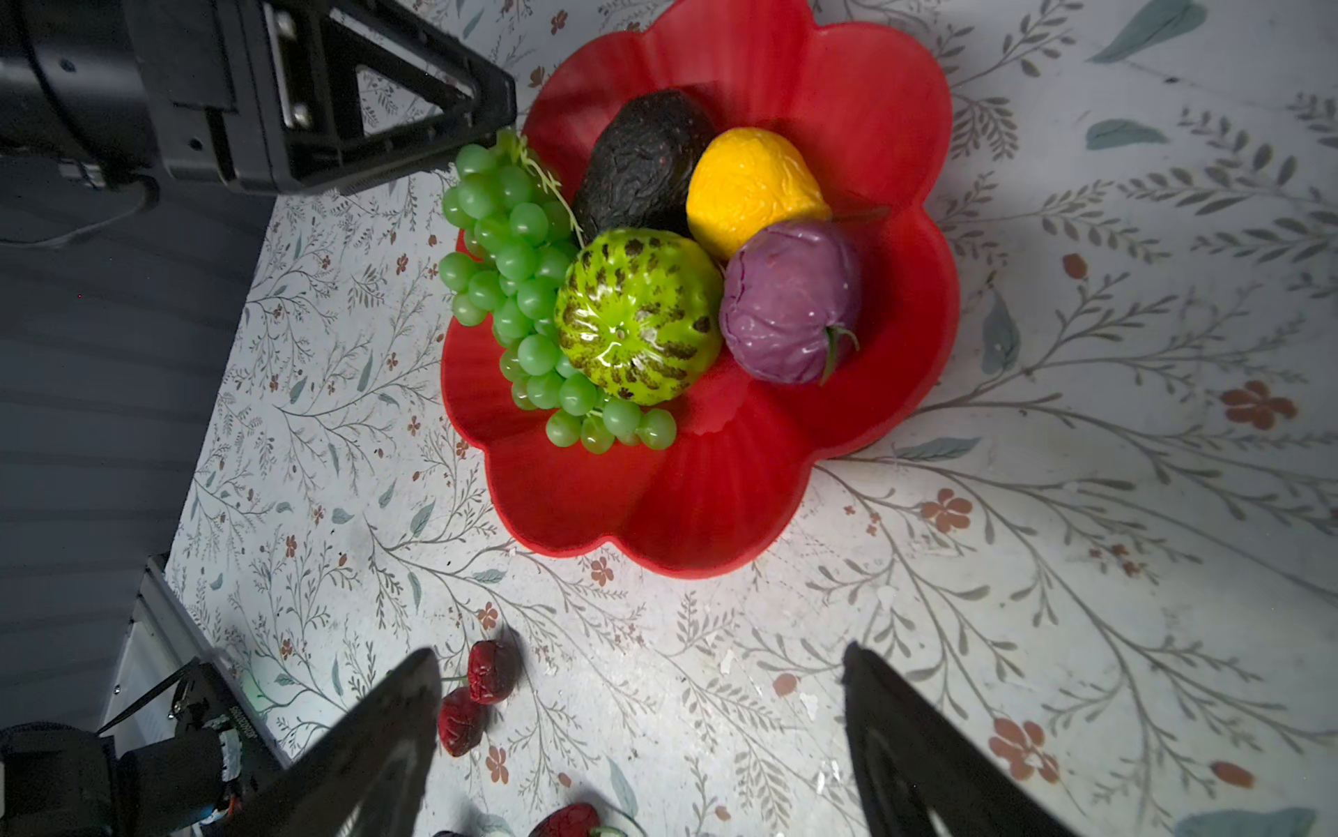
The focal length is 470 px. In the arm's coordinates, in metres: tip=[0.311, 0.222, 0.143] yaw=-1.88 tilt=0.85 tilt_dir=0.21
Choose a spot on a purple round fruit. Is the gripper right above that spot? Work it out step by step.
Purple round fruit: pixel (791, 277)
Where the gripper would land: (786, 599)
Error right in the picture ≈ 0.025 m
Error up in the picture ≈ 0.105 m
Picture right, in the arm's axes = (cos(yaw), sin(yaw)) = (cos(-1.88), sin(-1.88)) = (-0.304, -0.953)
Picture up, in the arm's axes = (-sin(yaw), cos(yaw)) = (0.953, -0.304)
Move = error right × picture right + error up × picture up = 0.025 × (-0.304, -0.953) + 0.105 × (0.953, -0.304) = (0.092, -0.056) m
New position = tip + move = (0.311, 0.222) + (0.092, -0.056) = (0.403, 0.166) m
Distance to move = √(0.092² + (-0.056)²) = 0.108 m
Lined up (within 0.02 m)? 0.108 ≥ 0.02, so no
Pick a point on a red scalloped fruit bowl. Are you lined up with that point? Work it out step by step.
Red scalloped fruit bowl: pixel (847, 88)
Where the gripper would land: (786, 599)
Error right in the picture ≈ 0.049 m
Error up in the picture ≈ 0.187 m
Picture right, in the arm's axes = (cos(yaw), sin(yaw)) = (cos(-1.88), sin(-1.88)) = (-0.304, -0.953)
Picture up, in the arm's axes = (-sin(yaw), cos(yaw)) = (0.953, -0.304)
Move = error right × picture right + error up × picture up = 0.049 × (-0.304, -0.953) + 0.187 × (0.953, -0.304) = (0.163, -0.104) m
New position = tip + move = (0.311, 0.222) + (0.163, -0.104) = (0.474, 0.118) m
Distance to move = √(0.163² + (-0.104)²) = 0.193 m
Lined up (within 0.02 m)? 0.193 ≥ 0.02, so no
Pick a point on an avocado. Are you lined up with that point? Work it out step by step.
Avocado: pixel (652, 144)
Where the gripper would land: (786, 599)
Error right in the picture ≈ -0.030 m
Error up in the picture ≈ 0.183 m
Picture right, in the arm's axes = (cos(yaw), sin(yaw)) = (cos(-1.88), sin(-1.88)) = (-0.304, -0.953)
Picture up, in the arm's axes = (-sin(yaw), cos(yaw)) = (0.953, -0.304)
Move = error right × picture right + error up × picture up = -0.030 × (-0.304, -0.953) + 0.183 × (0.953, -0.304) = (0.184, -0.027) m
New position = tip + move = (0.311, 0.222) + (0.184, -0.027) = (0.495, 0.195) m
Distance to move = √(0.184² + (-0.027)²) = 0.186 m
Lined up (within 0.02 m)? 0.186 ≥ 0.02, so no
